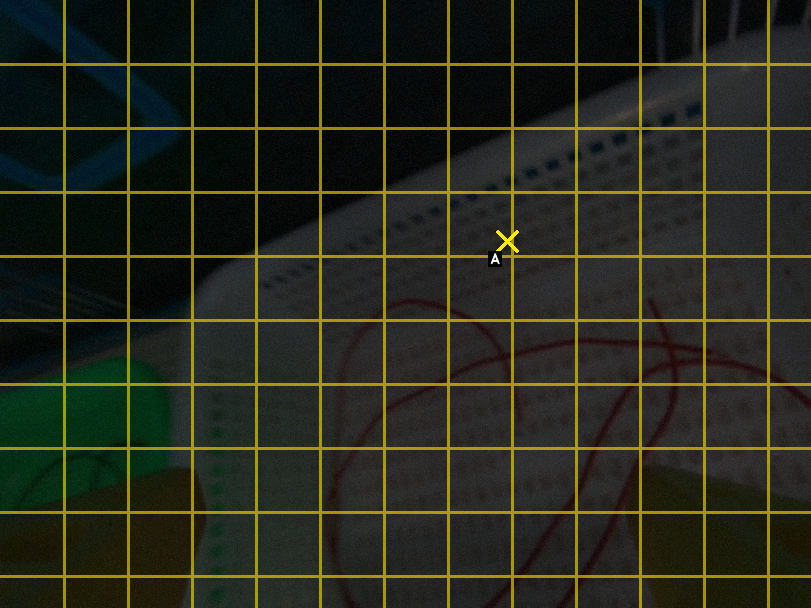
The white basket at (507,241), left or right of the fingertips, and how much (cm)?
Best guess: 5.5 cm to the right.

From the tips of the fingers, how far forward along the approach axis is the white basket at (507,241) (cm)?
20.2 cm more.

